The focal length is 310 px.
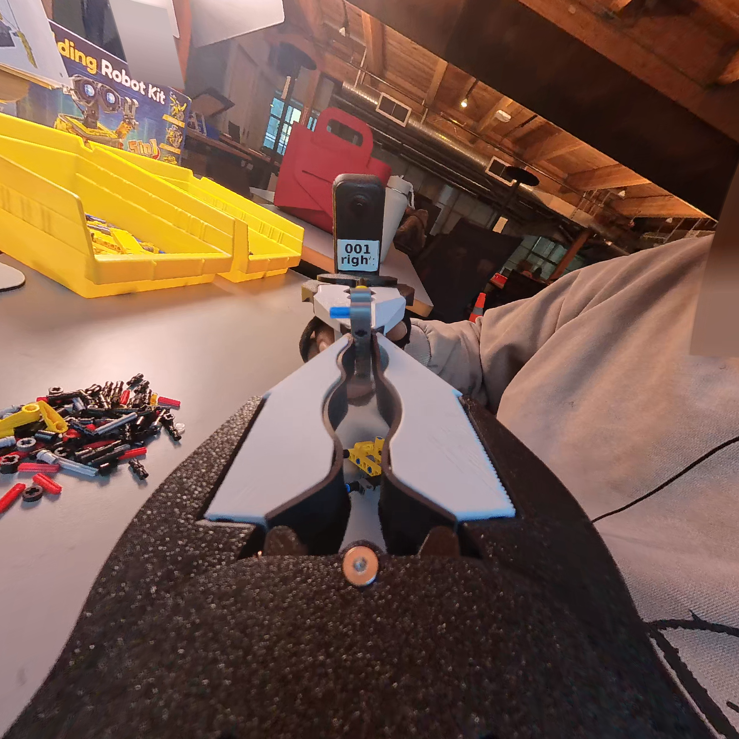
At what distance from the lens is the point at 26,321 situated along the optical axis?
0.868 feet

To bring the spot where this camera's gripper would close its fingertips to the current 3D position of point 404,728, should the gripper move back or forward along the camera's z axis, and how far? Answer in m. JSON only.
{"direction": "back", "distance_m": 0.116}

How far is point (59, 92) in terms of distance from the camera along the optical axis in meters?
0.433

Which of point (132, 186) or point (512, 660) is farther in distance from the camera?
point (132, 186)

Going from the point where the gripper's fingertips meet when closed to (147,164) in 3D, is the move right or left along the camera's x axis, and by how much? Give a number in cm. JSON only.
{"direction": "left", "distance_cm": 40.4}

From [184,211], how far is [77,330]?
275mm

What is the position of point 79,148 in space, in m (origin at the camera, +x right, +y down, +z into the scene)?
(-0.439, -0.334, 0.469)

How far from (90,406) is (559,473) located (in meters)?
0.355

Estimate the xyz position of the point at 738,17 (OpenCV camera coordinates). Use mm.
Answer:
(3076, -2931, 2585)

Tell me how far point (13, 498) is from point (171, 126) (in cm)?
69.9

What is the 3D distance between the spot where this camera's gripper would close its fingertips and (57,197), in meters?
0.328

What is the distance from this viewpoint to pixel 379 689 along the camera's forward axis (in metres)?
0.040

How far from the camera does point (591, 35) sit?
9.283 feet

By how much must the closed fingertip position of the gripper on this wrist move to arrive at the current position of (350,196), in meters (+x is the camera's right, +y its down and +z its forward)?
(-0.016, -0.131, 0.109)

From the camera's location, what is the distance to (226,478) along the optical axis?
71 millimetres

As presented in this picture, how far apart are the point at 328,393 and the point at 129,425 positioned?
7.69 inches

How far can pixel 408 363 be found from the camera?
0.113 m

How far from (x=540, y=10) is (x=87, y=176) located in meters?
4.215

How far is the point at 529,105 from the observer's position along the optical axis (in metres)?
3.243

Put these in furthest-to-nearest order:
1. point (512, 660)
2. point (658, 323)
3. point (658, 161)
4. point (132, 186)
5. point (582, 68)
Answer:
point (658, 161), point (582, 68), point (132, 186), point (658, 323), point (512, 660)

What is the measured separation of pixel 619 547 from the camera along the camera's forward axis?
20.0 cm

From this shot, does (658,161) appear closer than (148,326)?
No

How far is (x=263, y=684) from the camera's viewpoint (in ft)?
0.131

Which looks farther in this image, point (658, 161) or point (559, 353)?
point (658, 161)

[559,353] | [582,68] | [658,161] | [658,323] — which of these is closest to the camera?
[658,323]

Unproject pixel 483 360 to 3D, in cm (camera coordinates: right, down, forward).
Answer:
(15.7, -1.3, 42.7)

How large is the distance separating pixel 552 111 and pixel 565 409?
4.389 m
